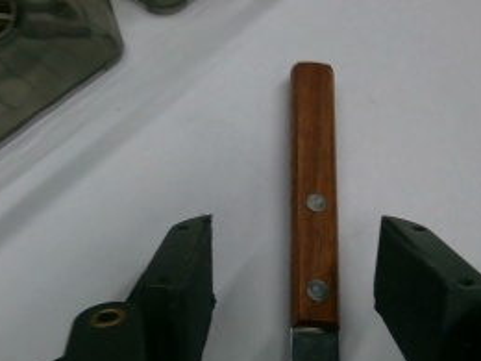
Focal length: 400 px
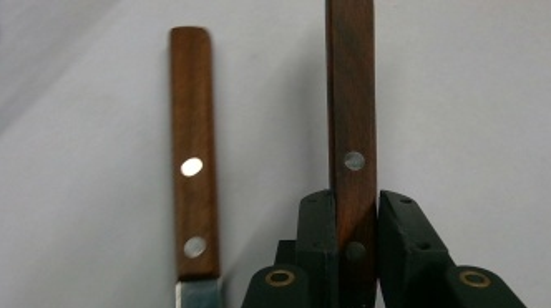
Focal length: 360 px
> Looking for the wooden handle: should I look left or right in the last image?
left
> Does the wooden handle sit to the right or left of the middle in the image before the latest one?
right
